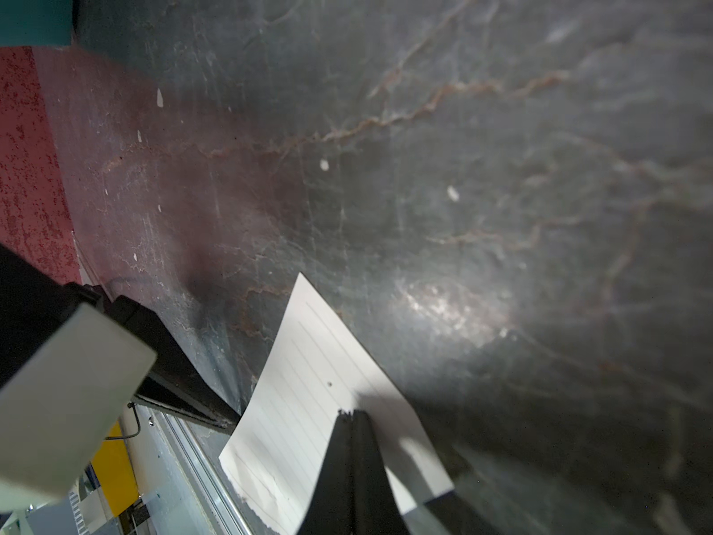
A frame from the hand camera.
<question>How far back from the lens is the spot at (208, 178)?</question>
<answer>Around 0.134 m.</answer>
<question>Estimate how far the lined receipt near (306, 360) lies from the spot at (369, 88) in the physical scene.</question>
<answer>Around 0.085 m.</answer>
<question>The lined receipt near (306, 360) — depth?</question>
<answer>Around 0.111 m.</answer>
<question>How far away does the spot at (191, 444) sit from the point where this was shot?</question>
<answer>Around 0.263 m.</answer>
